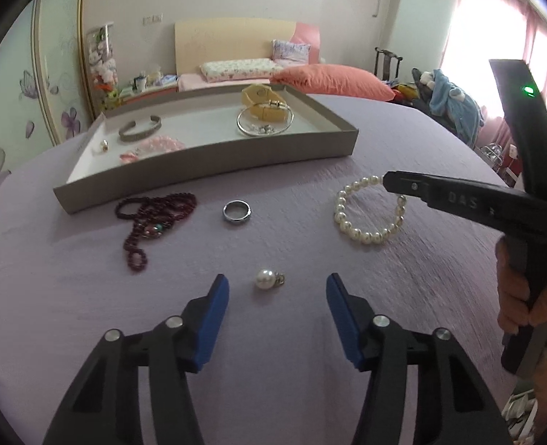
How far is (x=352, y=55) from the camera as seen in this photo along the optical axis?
6.902 ft

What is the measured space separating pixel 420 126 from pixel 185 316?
1.913 ft

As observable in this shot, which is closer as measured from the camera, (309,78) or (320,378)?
(320,378)

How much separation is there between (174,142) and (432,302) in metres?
0.292

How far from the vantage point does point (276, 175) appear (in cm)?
20.8

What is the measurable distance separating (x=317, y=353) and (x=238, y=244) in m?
0.089

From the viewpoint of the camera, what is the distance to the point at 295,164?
0.223m

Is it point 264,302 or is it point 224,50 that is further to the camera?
point 224,50

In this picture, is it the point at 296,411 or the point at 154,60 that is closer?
the point at 296,411

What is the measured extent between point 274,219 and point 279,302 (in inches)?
2.64

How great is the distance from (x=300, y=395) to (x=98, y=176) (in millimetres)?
217

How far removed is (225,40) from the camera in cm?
149.1

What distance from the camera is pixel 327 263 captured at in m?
0.148

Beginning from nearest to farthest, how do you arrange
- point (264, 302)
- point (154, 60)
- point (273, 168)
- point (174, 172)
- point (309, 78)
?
point (264, 302)
point (174, 172)
point (273, 168)
point (309, 78)
point (154, 60)

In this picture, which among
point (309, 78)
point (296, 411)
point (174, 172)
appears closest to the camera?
point (296, 411)

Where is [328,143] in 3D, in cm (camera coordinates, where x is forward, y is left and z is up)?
(21.8, -5.7, 8.3)

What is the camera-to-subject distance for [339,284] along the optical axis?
10.0 cm

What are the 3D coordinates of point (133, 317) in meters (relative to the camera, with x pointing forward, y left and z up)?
(0.108, 0.087, -0.058)

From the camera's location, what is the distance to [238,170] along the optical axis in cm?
20.8

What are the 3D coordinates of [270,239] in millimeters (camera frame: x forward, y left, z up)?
(159, 2, -12)

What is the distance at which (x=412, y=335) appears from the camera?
6.7 centimetres

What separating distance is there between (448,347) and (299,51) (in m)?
2.430

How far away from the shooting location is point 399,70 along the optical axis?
79.13 inches
